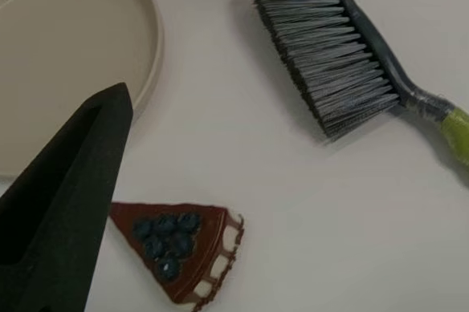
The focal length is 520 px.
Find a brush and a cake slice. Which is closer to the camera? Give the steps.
Brush: at (352, 82), depth ≈ 37.7 cm
Cake slice: at (185, 237), depth ≈ 33.5 cm
Compare the depths: 33.5 < 37.7
Closer to the camera: cake slice
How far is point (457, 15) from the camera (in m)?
0.431
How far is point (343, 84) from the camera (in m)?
0.375
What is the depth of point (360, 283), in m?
0.360
